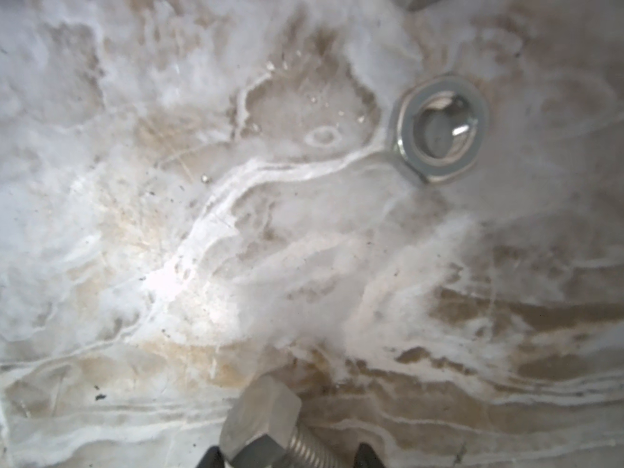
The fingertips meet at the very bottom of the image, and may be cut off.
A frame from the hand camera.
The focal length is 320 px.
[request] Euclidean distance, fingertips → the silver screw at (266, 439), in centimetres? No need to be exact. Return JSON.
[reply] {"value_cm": 2}
